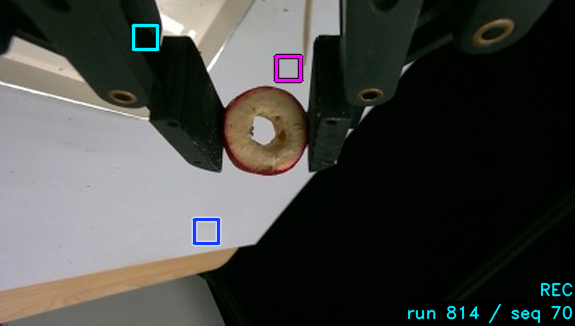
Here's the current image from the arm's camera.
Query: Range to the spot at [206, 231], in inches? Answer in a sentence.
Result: The z-distance from the camera to the spot at [206, 231] is 17.9 in.
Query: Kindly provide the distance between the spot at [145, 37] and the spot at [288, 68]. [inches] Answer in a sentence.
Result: The direct distance between the spot at [145, 37] and the spot at [288, 68] works out to 10.8 in.
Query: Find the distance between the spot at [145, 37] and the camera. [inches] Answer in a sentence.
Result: The distance between the lens and the spot at [145, 37] is 2.5 in.
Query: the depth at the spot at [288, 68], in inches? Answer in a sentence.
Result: The range from the camera to the spot at [288, 68] is 12.9 in.
